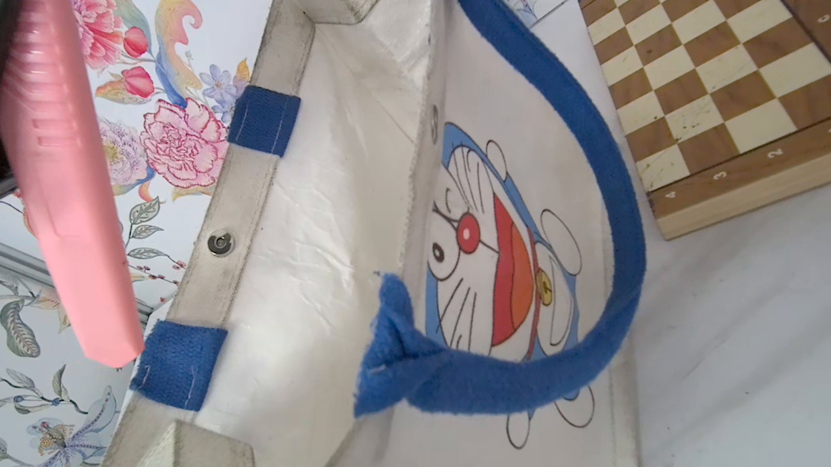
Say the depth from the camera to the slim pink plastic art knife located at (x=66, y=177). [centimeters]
About 14.6 cm
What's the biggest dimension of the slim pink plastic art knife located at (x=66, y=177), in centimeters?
About 11.8 cm
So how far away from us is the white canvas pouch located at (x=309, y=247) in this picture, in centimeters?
About 26.9 cm
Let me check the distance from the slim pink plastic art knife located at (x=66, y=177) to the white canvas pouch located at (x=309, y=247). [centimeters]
About 13.8 cm
